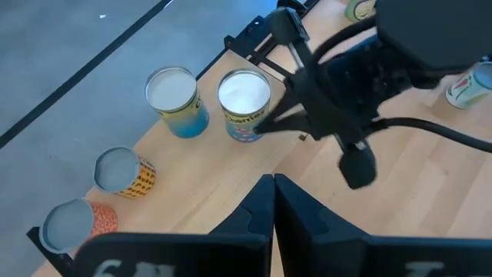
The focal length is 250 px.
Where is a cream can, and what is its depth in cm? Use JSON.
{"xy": [245, 105], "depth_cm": 29.3}
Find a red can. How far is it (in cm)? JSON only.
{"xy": [75, 224], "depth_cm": 30.1}
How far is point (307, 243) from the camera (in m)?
0.061
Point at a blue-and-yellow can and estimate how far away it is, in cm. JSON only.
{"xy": [176, 101], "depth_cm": 31.3}
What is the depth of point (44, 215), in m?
1.350
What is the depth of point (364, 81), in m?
0.195
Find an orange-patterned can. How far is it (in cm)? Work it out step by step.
Position in the image: (123, 172)
Opposite edges: (119, 194), (131, 150)
Apparent span = √((131 − 119)² + (194 − 150)²) = 46 px
Real span ≈ 5.9 cm
Distance = focal length × real span ÷ apparent span = 250 × 5.9 ÷ 46 = 32.1 cm
